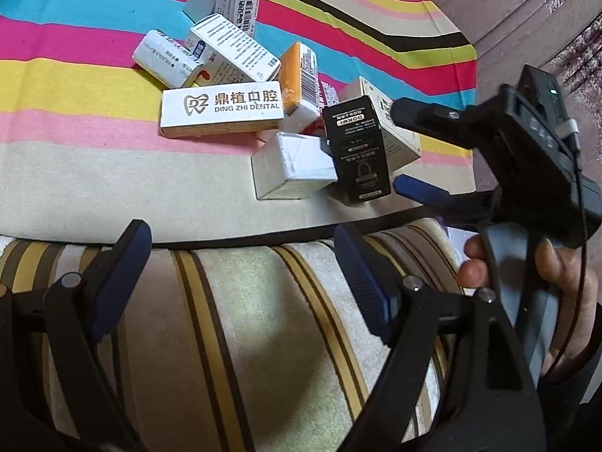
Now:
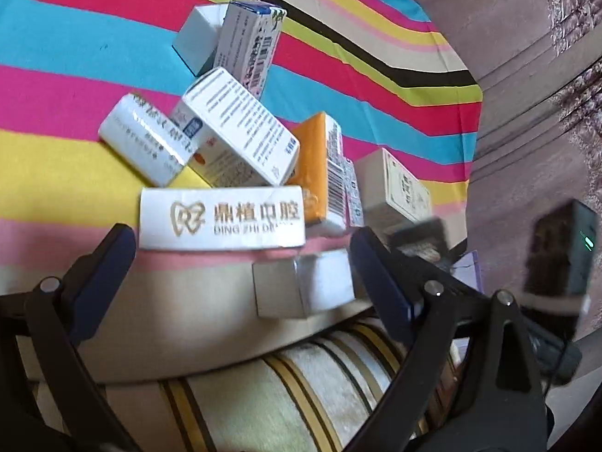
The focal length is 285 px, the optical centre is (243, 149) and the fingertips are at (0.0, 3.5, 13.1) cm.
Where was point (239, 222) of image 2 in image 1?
[233, 103]
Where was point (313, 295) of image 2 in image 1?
[298, 165]
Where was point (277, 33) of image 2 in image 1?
out of view
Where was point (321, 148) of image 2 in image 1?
[296, 62]
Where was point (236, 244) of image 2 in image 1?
[231, 118]
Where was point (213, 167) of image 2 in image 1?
[215, 79]
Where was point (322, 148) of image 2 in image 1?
[297, 63]
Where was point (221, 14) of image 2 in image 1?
out of view
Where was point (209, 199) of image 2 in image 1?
[211, 92]
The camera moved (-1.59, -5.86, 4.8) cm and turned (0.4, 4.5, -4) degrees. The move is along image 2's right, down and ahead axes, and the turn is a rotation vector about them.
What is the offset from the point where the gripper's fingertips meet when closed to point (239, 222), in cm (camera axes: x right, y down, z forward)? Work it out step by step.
In image 1: (233, 103)
Lens distortion: small
Without the rotation = (233, 103) rotated by (-0.4, -4.5, 4) degrees = (214, 103)
Disparity in y = 103 − 222 = -119 px
Pixels from centre = 103 − 149 = -46 px
Depth = (focal length × move down − pixels from centre × move ahead) / disparity = (285 × (-5.86) − (-46) × 4.8) / (-119) = (-1670.1 − (-220.8)) / (-119) = -1449.3 / (-119) = 12.2 cm
Right of the camera = (x − centre x) × depth / focal length = (239 − 243) × 12.2 / 285 = -0.2 cm
Down from the camera = (y − centre y) × depth / focal length = (222 − 149) × 12.2 / 285 = 3.1 cm
Offset = (right, down, depth) − fingertips = (-0.2, 3.1, 12.2) − (0.0, 3.5, 13.1) = (-0.2, -0.4, -0.9) cm
Between the fingers? yes
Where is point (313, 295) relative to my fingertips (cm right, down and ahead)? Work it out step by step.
In image 1: (298, 165)
Lens distortion: too large to triangulate
Depth by eye ≈ 12.0 cm
Right of the camera ≈ 3.4 cm
Down from the camera ≈ 7.0 cm
Offset = (right, down, depth) − fingertips = (3.4, 7.0, 12.0) − (0.0, 3.5, 13.1) = (3.4, 3.5, -1.1) cm
Between the fingers? no
